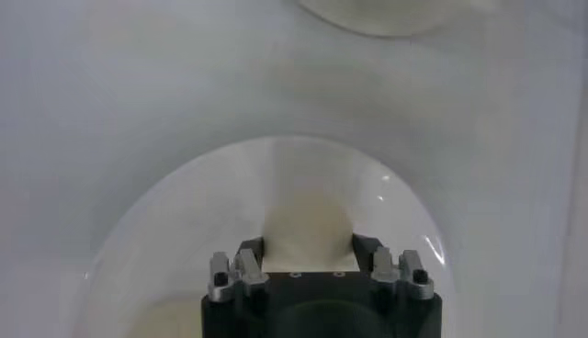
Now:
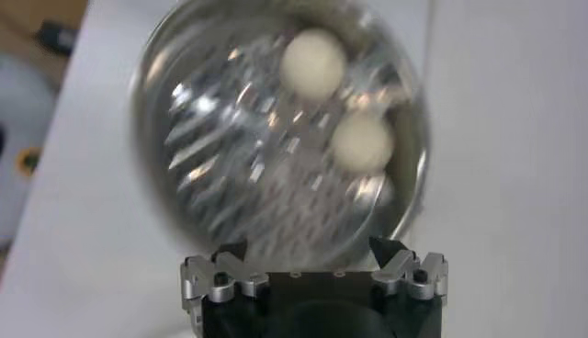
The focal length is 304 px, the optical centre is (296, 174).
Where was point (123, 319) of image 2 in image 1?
[165, 122]
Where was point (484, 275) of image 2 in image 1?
out of view
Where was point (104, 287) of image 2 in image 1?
[130, 68]
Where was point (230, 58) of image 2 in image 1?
out of view
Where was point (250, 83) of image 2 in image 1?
out of view
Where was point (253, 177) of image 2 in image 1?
out of view
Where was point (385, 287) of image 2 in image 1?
on the gripper
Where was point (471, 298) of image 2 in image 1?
out of view
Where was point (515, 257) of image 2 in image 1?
out of view
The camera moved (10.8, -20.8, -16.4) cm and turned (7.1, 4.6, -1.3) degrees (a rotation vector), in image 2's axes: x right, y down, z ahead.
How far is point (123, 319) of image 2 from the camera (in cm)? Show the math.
In image 1: (165, 122)
Lens distortion: small
With the camera's turn undone = (165, 122) rotated by (-7.1, -4.6, 1.3) degrees = (138, 156)
Parallax in y = 156 − 319 = -163 px
Pixels from centre = 156 − 174 = -18 px
Depth = (focal length × move down − pixels from centre × move ahead) / parallax = (304 × (-20.8) − (-18) × (-16.4)) / (-163) = (-6323.2 − 295.2) / (-163) = -6618.4 / (-163) = 40.6 cm
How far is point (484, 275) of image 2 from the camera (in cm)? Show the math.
In image 1: out of view, so can't triangulate
Depth ≈ 46.9 cm
